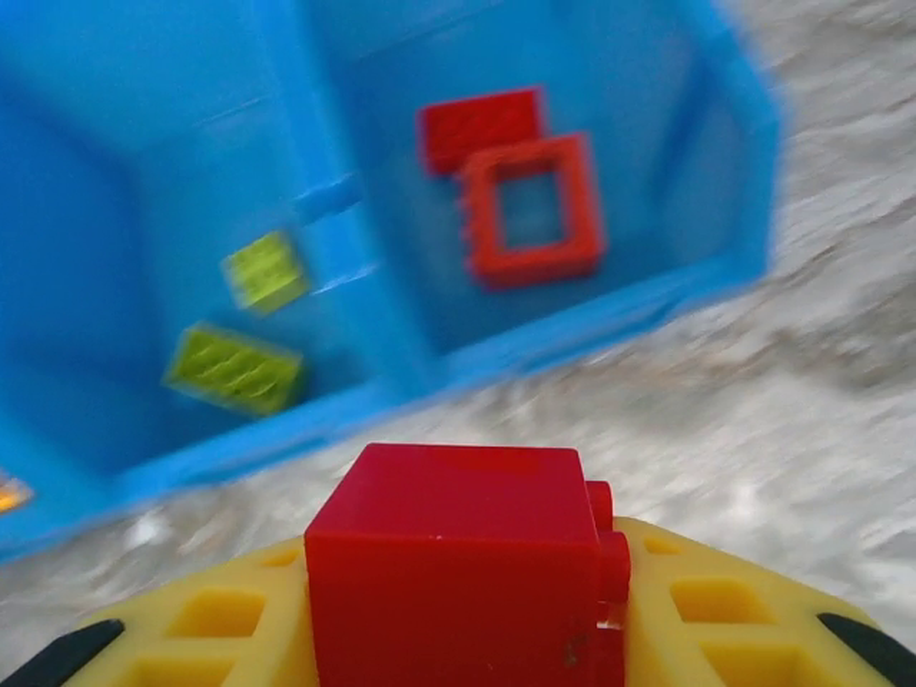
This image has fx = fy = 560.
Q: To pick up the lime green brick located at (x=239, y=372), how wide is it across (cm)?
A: 3.5 centimeters.
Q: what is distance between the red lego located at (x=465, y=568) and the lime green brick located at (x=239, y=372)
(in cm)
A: 24.8 centimeters.
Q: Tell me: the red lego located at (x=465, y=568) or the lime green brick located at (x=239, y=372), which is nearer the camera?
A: The red lego.
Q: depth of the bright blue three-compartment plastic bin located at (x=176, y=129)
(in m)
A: 0.340 meters.
